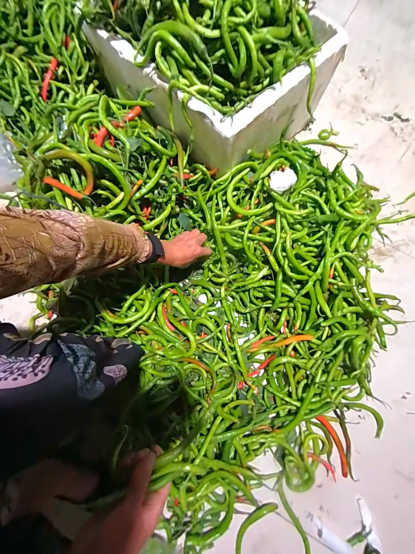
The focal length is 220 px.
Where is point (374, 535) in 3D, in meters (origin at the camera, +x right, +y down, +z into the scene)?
(0.382, 0.591, 0.497)

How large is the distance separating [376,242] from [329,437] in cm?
57.7

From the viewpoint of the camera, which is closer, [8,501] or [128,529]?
[128,529]

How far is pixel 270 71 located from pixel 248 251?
16.50 inches

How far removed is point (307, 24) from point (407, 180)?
1.865 ft

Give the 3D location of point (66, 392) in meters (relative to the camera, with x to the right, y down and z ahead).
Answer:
(-0.244, 0.200, 0.372)

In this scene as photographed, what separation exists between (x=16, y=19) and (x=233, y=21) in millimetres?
708

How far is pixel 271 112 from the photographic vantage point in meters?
0.551

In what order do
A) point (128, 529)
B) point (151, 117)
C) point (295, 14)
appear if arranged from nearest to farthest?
point (128, 529) < point (295, 14) < point (151, 117)

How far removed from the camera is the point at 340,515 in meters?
0.530

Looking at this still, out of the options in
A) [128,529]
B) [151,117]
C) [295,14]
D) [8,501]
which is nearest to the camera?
[128,529]

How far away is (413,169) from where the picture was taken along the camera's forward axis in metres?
0.766

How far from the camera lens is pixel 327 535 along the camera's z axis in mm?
506

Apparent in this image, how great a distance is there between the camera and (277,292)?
22.03 inches

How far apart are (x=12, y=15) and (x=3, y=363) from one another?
104.8cm

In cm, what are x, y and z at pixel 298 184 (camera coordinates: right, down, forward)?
(23.9, -24.3, 58.5)

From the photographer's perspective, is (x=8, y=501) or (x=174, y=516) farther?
(x=174, y=516)

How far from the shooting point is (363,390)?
58.3cm

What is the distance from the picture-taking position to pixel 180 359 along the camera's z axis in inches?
20.05

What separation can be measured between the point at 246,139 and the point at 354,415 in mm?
762

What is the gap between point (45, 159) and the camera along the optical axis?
477 mm

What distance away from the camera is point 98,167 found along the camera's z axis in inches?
20.17

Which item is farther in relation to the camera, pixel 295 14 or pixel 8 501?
pixel 295 14
